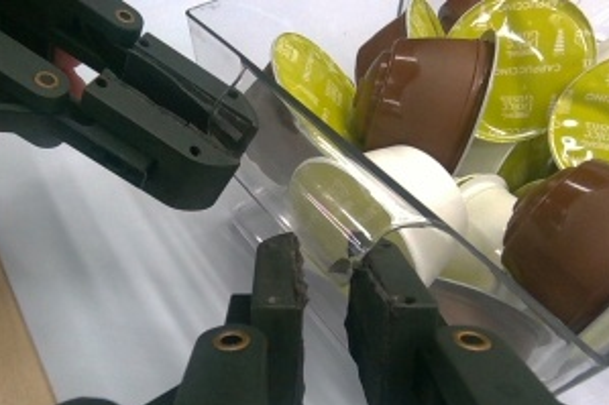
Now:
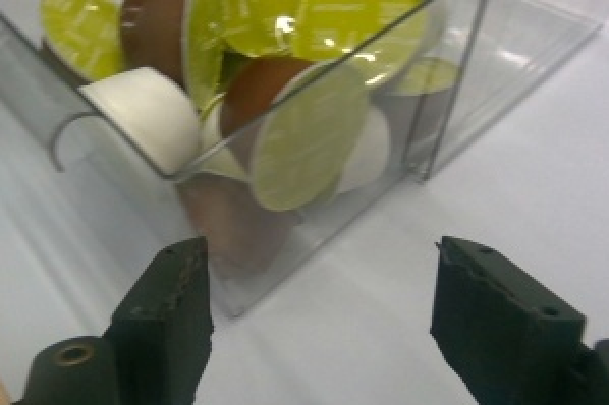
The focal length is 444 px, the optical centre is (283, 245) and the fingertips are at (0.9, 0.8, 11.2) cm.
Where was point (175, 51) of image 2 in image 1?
[456, 139]
